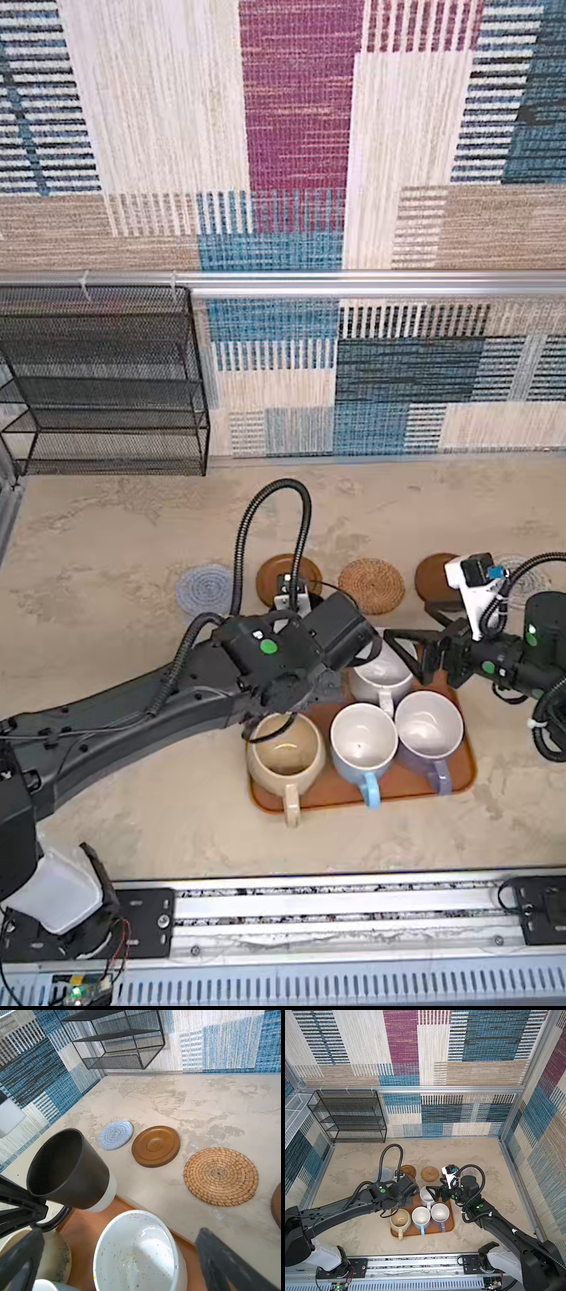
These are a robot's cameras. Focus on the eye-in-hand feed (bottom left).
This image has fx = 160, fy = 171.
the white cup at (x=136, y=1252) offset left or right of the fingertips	right: 1.0 inches
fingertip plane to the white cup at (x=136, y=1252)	3.4 inches
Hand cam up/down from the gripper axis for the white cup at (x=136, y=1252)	down
